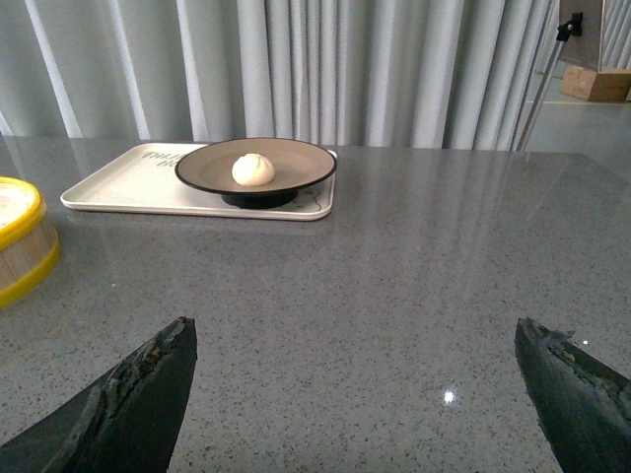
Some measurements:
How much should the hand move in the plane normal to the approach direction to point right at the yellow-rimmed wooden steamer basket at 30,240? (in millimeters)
284 mm left and 117 mm down

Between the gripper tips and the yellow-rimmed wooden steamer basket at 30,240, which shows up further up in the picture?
The yellow-rimmed wooden steamer basket at 30,240

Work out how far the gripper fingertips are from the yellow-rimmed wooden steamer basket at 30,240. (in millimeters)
About 394 mm

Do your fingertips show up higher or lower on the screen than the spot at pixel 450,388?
Higher

